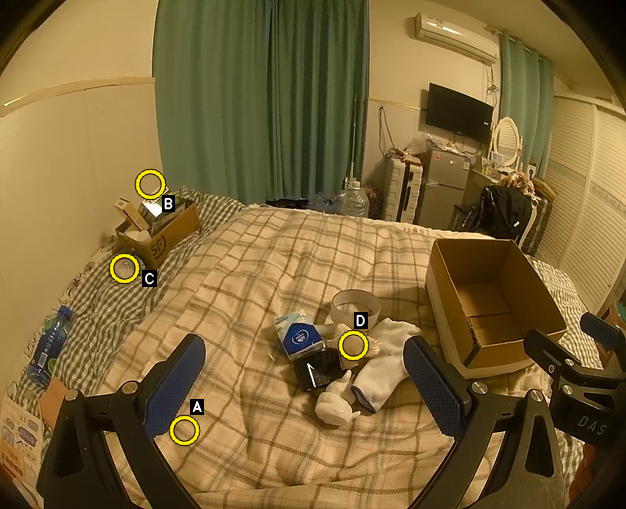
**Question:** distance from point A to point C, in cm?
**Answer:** 43.4 centimeters

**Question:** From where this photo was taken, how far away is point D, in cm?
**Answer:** 29.1 centimeters

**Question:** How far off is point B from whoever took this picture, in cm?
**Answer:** 72.7 centimeters

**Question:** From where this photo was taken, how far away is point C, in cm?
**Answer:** 46.7 centimeters

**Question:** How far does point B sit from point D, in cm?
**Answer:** 86.8 centimeters

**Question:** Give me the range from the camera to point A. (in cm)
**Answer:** 21.4 centimeters

